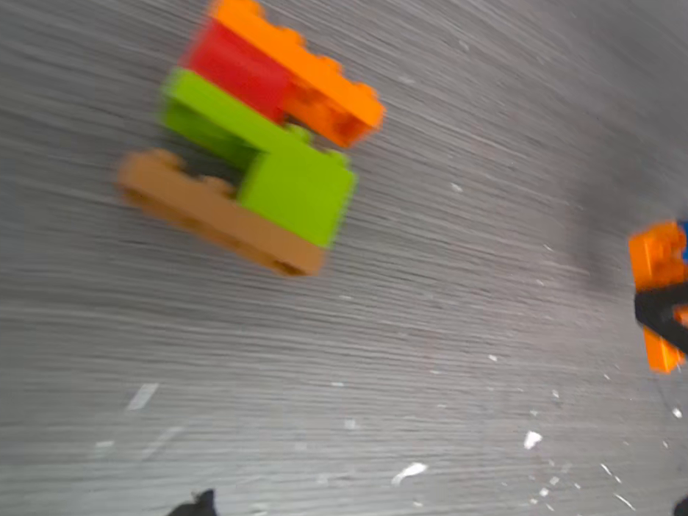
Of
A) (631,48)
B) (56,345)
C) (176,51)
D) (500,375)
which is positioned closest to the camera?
(56,345)

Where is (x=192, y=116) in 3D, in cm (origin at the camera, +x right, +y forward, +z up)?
(-4.7, 17.2, 4.3)

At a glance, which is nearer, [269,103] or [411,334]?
[269,103]

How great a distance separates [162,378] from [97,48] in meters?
0.11

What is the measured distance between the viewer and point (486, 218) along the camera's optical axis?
248 millimetres

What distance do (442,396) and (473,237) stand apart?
7.6 centimetres

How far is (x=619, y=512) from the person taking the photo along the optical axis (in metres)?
0.27

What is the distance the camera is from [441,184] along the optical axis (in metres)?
0.24

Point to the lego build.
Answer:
(261, 135)

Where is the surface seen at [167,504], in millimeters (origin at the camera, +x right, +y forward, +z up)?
(-58, 182, -79)

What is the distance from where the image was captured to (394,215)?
0.741ft

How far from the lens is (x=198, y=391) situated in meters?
0.19

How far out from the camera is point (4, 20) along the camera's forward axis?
0.18 m

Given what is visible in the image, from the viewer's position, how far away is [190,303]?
7.49 inches

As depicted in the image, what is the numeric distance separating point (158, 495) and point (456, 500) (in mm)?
128

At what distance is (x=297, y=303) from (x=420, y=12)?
146mm

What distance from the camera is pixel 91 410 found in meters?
0.18

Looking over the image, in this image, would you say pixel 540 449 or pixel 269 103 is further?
pixel 540 449
